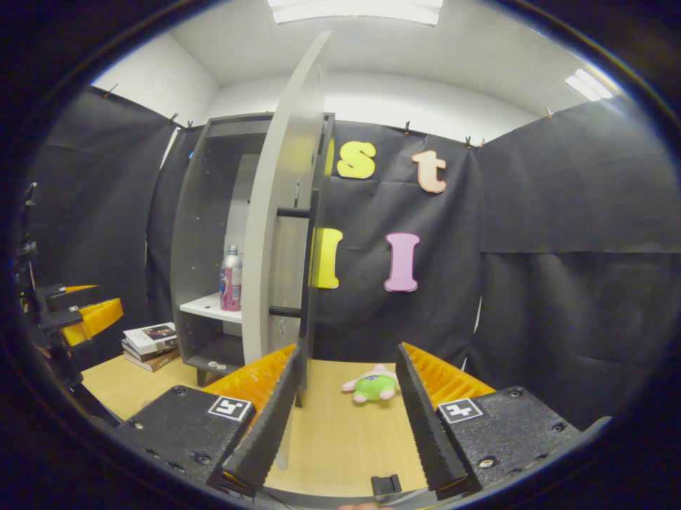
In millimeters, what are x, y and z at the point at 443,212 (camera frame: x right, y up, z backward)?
(506, 239, -1020)

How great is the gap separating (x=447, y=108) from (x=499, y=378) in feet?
6.133

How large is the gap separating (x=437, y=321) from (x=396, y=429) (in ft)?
2.267

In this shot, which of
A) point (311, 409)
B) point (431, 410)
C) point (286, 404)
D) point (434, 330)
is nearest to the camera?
point (431, 410)

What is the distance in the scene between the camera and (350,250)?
3.489ft

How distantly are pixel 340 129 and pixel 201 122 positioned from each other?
3.449ft

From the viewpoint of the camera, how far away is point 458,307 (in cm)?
101.4

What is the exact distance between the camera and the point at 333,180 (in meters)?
1.073

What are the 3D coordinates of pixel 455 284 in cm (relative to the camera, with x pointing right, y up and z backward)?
(56.8, -16.4, -101.8)

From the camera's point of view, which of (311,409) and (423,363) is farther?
(311,409)

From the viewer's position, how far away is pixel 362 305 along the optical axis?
1052 millimetres

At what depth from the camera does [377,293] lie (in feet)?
3.442

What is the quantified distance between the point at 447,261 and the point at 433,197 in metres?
0.372

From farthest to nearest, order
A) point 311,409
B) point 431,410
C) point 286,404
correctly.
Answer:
point 311,409 > point 286,404 > point 431,410

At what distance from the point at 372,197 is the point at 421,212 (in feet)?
0.853

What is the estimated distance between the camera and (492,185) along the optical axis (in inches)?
36.06

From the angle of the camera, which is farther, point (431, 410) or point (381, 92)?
point (381, 92)

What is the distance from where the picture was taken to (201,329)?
632 mm

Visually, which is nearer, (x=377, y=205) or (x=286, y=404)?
(x=286, y=404)

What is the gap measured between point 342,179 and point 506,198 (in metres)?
0.811

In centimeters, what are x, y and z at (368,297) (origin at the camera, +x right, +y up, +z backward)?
(13.2, -23.1, -105.1)

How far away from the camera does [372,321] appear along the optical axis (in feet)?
3.443

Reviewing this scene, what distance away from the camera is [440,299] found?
1024 millimetres
